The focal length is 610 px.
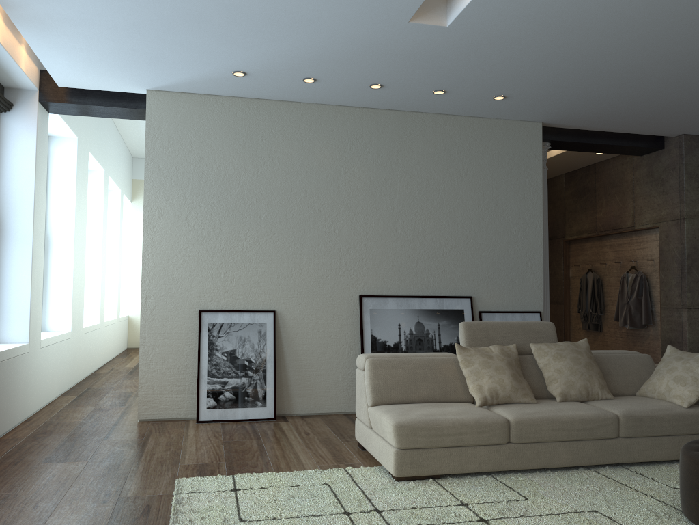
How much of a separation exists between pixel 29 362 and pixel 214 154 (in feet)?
8.27

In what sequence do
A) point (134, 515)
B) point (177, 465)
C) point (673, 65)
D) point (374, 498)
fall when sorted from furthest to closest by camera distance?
point (673, 65) → point (177, 465) → point (374, 498) → point (134, 515)

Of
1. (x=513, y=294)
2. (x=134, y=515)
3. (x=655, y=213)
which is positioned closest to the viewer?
(x=134, y=515)

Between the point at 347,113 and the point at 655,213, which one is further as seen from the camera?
the point at 655,213

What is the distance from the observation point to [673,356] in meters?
4.58

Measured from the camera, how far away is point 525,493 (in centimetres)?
343

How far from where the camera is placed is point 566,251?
360 inches

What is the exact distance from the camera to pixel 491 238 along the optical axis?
20.5 feet

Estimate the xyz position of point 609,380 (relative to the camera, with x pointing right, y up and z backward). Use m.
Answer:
(1.98, -0.90, -4.61)

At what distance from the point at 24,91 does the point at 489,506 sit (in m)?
5.25

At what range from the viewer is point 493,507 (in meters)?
3.22

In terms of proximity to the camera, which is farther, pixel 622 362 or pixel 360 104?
pixel 360 104

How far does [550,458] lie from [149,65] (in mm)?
4230

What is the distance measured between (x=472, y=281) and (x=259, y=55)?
9.99 feet

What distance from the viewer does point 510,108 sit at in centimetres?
600

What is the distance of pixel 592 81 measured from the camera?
17.2 feet

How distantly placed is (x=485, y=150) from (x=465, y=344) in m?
2.56

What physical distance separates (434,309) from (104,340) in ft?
19.6

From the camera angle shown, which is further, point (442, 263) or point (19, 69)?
point (442, 263)

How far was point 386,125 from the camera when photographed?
6.06 metres

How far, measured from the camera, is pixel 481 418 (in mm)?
3801

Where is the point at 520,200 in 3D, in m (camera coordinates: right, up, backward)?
(1.80, 0.65, -6.36)

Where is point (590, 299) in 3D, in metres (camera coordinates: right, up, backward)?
(3.37, -0.52, -8.45)
